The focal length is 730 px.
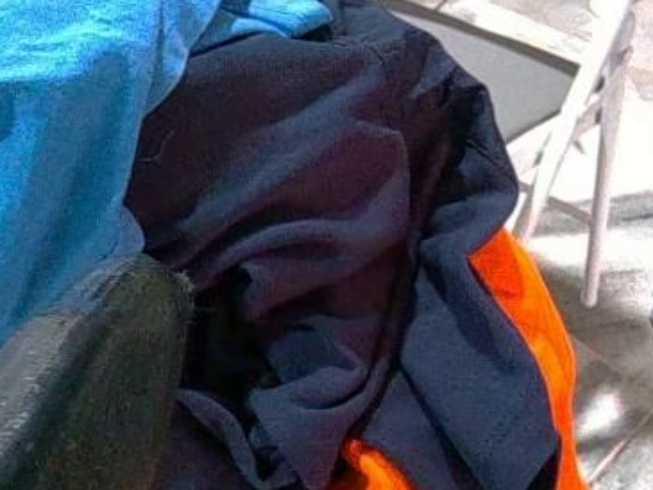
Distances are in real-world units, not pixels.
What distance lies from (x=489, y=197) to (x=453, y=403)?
9.0cm

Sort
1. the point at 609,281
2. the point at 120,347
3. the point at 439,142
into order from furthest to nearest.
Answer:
the point at 609,281, the point at 439,142, the point at 120,347

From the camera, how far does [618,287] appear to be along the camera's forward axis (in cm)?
106.7

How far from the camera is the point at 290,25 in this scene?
0.814 ft

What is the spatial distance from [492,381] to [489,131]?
0.107 metres

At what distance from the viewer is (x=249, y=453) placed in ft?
0.701

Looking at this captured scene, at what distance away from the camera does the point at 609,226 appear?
3.838 ft

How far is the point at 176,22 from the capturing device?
213 millimetres

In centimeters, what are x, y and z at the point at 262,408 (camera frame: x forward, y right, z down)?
(21.0, -1.8, 4.8)

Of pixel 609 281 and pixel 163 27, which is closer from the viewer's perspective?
pixel 163 27

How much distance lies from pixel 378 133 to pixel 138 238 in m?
0.082

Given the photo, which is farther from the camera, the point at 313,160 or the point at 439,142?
the point at 439,142

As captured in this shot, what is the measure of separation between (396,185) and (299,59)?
0.049 meters

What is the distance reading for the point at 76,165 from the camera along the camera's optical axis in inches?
7.38

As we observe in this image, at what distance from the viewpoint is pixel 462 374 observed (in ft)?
0.721

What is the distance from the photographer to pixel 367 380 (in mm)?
221

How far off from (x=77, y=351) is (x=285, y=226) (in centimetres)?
14.6

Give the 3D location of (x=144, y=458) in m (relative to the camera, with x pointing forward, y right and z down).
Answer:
(0.086, -0.021, 0.025)

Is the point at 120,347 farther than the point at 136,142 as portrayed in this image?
No

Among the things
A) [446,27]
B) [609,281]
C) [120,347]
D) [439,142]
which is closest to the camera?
[120,347]

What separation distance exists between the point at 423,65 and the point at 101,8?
0.374 feet

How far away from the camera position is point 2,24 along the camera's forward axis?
0.619 ft

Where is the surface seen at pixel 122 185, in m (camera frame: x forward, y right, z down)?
(0.195, -0.053, -0.015)
